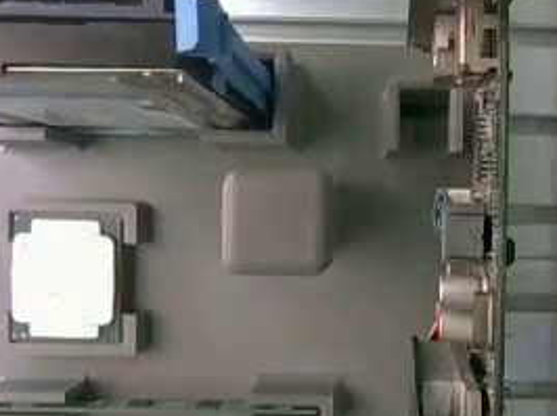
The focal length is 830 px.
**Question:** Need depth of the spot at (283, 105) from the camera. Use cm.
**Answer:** The spot at (283, 105) sits about 33 cm away.

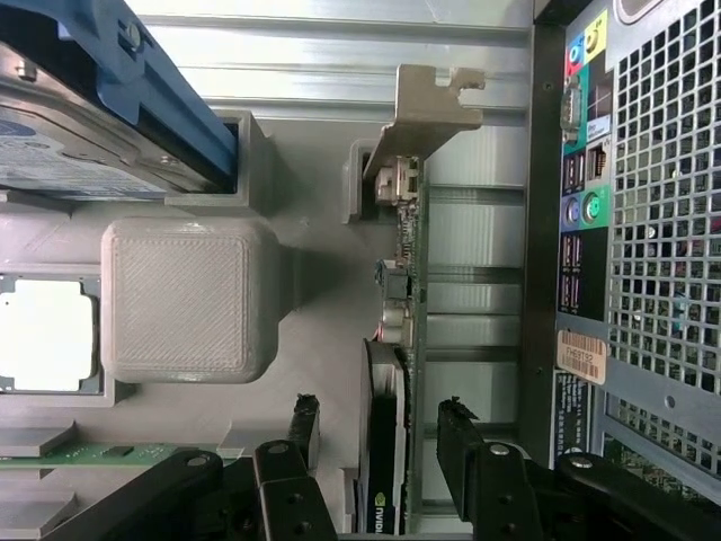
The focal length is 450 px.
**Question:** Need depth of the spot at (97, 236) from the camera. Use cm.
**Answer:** The spot at (97, 236) sits about 21 cm away.

